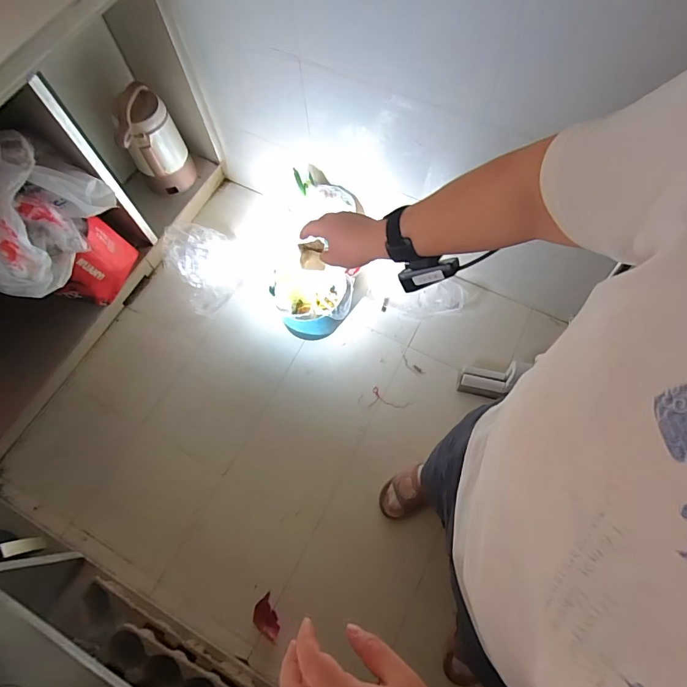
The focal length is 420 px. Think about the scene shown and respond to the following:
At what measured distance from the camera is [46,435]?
48.18 inches

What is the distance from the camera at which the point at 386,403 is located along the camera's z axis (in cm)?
130.2

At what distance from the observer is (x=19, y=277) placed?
0.952 metres

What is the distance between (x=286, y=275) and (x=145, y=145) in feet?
1.719

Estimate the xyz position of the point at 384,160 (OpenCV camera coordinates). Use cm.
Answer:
(13.6, -61.1, 141.4)

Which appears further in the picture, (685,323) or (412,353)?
(412,353)

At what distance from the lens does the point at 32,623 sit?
71.0 centimetres

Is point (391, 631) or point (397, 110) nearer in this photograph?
point (391, 631)

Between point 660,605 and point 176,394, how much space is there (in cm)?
126.3

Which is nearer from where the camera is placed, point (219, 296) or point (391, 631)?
point (391, 631)

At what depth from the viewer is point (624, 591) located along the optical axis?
18.0 centimetres

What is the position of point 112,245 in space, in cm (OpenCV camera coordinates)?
(-64.8, -27.5, 118.9)

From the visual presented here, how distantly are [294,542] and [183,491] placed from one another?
1.127ft

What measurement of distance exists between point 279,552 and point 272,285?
749mm

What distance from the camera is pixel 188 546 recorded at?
3.785ft

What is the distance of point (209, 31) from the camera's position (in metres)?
1.063

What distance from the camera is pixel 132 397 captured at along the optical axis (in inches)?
49.71

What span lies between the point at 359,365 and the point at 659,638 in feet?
3.886

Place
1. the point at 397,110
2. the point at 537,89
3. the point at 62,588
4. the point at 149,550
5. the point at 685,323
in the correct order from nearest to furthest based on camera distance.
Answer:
the point at 685,323 < the point at 537,89 < the point at 62,588 < the point at 149,550 < the point at 397,110

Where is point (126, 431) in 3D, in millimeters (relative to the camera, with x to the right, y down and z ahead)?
(-631, 255, 1233)

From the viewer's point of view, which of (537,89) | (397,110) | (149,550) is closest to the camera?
(537,89)

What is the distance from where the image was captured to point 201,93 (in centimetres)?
124.4

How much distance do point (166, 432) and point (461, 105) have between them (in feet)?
3.944
